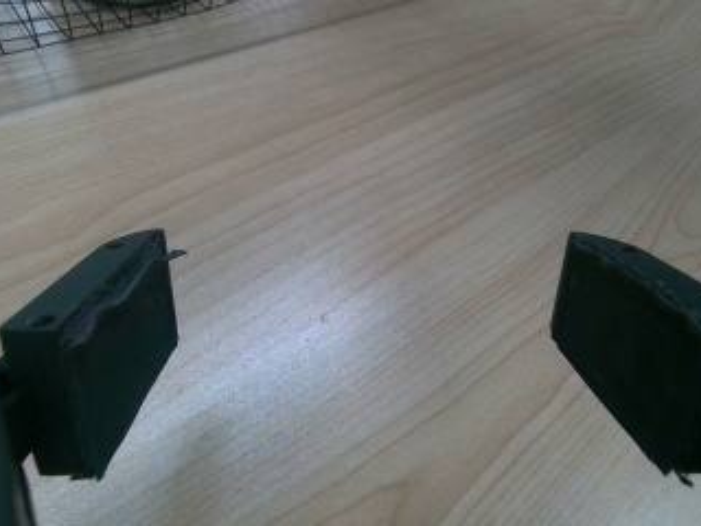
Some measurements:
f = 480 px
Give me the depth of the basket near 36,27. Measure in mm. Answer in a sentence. The basket near 36,27 has a depth from the camera of 205mm.
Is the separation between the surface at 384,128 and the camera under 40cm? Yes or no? yes
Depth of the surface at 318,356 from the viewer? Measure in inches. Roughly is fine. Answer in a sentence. From the viewpoint of this photo, the surface at 318,356 is 6in away.
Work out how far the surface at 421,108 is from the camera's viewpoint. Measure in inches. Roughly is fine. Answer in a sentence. The range from the camera to the surface at 421,108 is 9in.
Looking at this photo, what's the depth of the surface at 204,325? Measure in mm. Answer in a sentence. Relative to the camera, the surface at 204,325 sits at a depth of 149mm.
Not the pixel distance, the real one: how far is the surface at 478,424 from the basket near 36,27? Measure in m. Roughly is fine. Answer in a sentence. A straight line from the surface at 478,424 to the basket near 36,27 would be 0.24m long.
